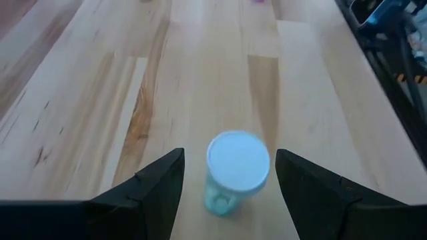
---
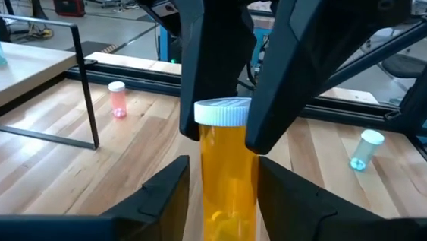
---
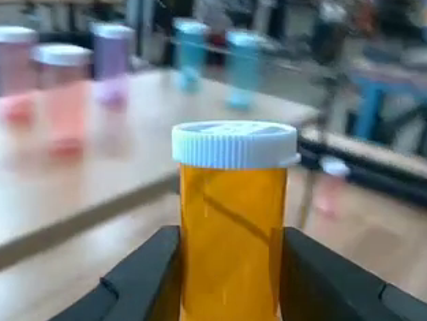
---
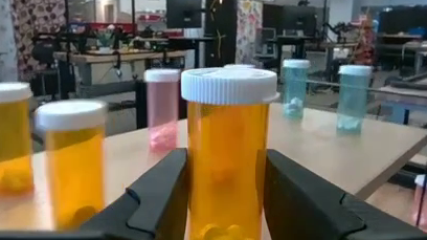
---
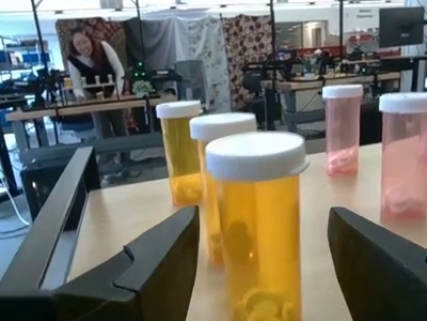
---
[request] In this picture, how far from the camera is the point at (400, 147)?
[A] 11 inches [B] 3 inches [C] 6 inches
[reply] [C] 6 inches
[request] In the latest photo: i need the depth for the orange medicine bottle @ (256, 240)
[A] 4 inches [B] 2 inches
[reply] [A] 4 inches
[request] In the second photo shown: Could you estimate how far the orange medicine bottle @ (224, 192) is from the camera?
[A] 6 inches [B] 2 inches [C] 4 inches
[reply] [C] 4 inches
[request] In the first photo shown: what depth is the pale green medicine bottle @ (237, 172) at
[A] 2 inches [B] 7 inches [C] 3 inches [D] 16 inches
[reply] [C] 3 inches
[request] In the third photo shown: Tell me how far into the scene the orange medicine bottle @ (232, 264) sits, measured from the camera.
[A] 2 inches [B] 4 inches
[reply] [B] 4 inches
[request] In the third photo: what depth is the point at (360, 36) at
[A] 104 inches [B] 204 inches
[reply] [B] 204 inches
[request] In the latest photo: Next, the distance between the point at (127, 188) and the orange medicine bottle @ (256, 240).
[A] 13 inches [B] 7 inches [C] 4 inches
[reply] [B] 7 inches
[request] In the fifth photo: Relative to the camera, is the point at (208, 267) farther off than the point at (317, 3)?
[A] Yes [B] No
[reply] [B] No
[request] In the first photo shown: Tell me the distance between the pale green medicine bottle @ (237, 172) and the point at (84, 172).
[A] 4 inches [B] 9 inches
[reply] [A] 4 inches
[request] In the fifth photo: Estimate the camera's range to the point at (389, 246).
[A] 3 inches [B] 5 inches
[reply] [A] 3 inches
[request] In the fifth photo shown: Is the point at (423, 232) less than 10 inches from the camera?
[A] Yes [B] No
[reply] [A] Yes
